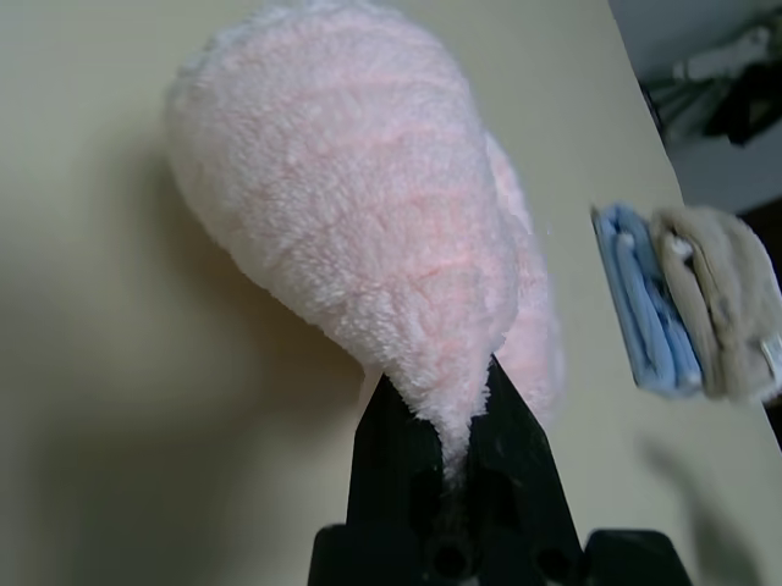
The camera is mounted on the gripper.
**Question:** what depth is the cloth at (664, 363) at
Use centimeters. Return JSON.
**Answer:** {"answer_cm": 37.7}

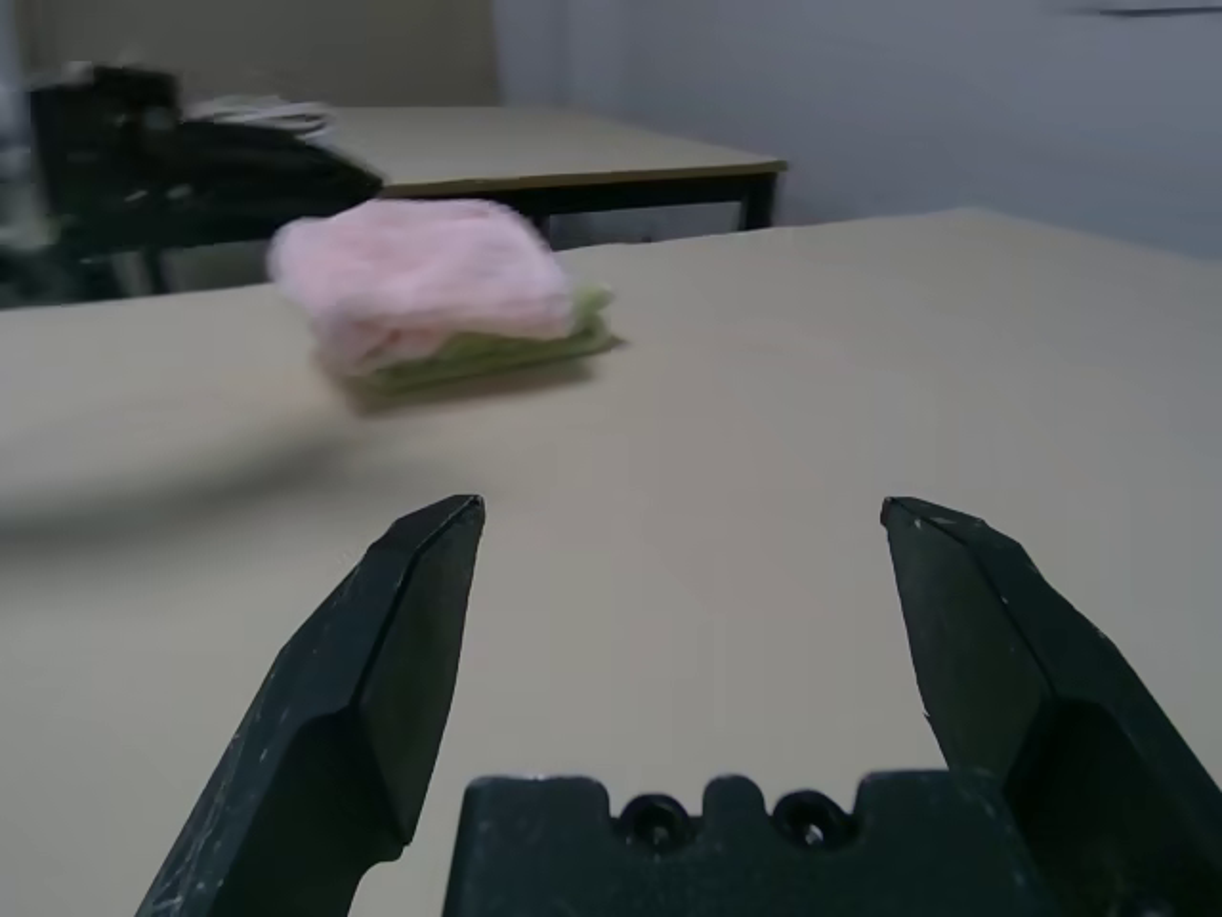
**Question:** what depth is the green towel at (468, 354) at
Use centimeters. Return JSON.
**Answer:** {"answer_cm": 48.6}

